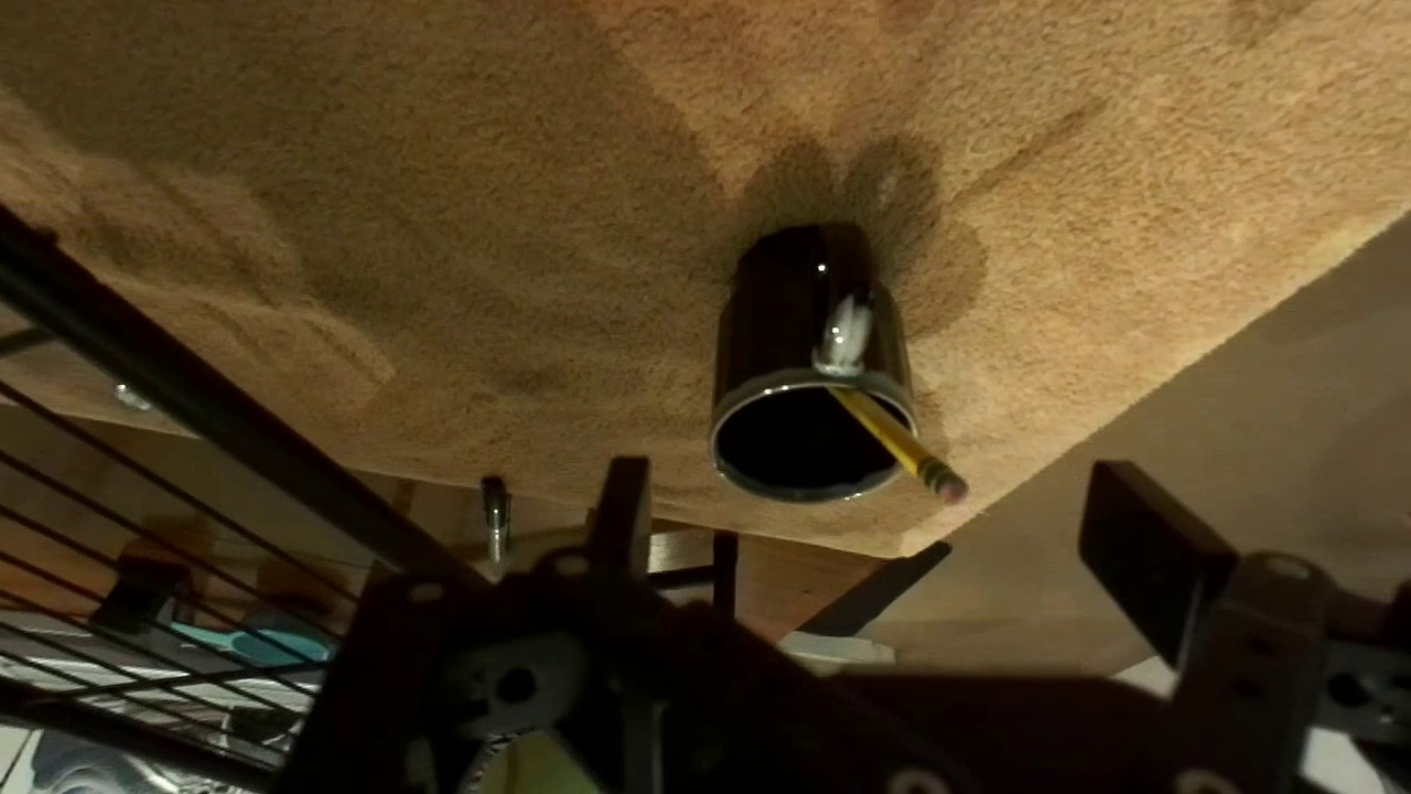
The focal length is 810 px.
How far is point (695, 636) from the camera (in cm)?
9.2
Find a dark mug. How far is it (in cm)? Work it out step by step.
Location: (796, 450)
Edges: (789, 228), (820, 501)
Span in pixels = √((820 - 789)² + (501 - 228)²) = 275 px
Physical span ≈ 10.5 cm
Depth = focal length × physical span / span in pixels = 810 × 10.5 / 275 = 30.9 cm
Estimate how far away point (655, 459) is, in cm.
43.8
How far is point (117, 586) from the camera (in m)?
0.57
